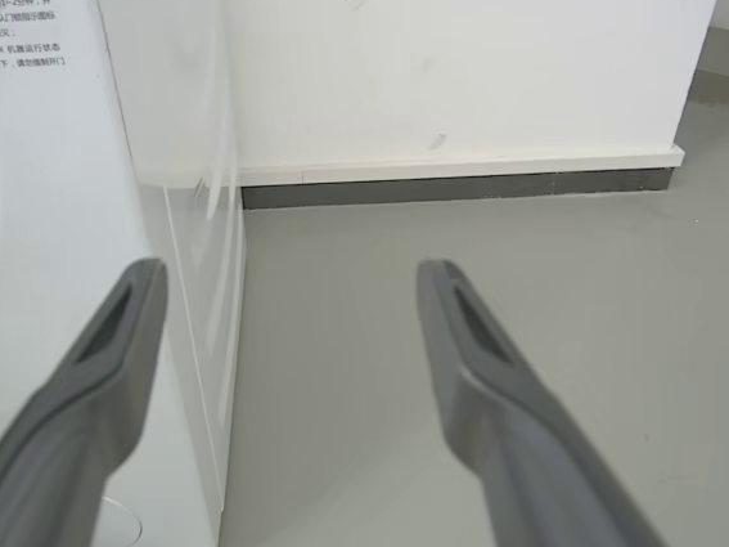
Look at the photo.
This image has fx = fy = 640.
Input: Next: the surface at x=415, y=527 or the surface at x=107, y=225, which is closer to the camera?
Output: The surface at x=107, y=225
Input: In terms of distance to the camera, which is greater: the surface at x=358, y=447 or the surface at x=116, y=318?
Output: The surface at x=358, y=447
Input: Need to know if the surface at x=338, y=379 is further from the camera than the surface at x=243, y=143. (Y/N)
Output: N
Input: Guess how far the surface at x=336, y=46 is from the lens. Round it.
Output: 0.87 m
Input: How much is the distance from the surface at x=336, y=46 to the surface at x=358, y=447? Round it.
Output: 0.53 m
